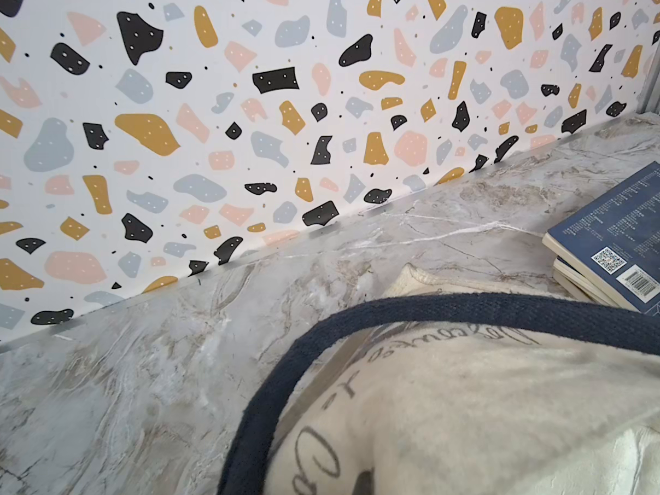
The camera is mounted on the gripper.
In terms of distance to the camera, which is greater: the spot at pixel (130, 326) or the spot at pixel (535, 441)?
=> spot at pixel (130, 326)
Can you tell how far the spot at pixel (588, 296) is from the camera? (in centimetres)
=> 36.0
For my depth test, please say which of the spot at pixel (40, 65) and the spot at pixel (404, 88) is the farther object.
=> spot at pixel (404, 88)
If I drew a straight line from the spot at pixel (404, 88) to the spot at pixel (130, 326), how long would it be? (in centimetres)
=> 47.5
